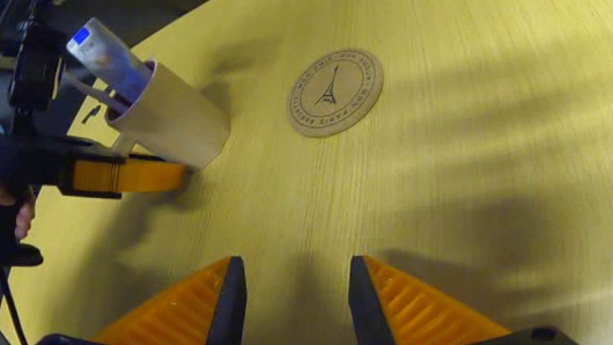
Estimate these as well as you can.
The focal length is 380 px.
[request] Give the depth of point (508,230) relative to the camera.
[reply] Around 7 in
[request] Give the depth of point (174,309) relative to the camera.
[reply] Around 5 in
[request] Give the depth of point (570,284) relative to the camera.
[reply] Around 5 in
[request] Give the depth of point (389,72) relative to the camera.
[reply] Around 10 in
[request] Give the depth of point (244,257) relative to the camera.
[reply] Around 10 in
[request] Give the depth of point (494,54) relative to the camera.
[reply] Around 8 in
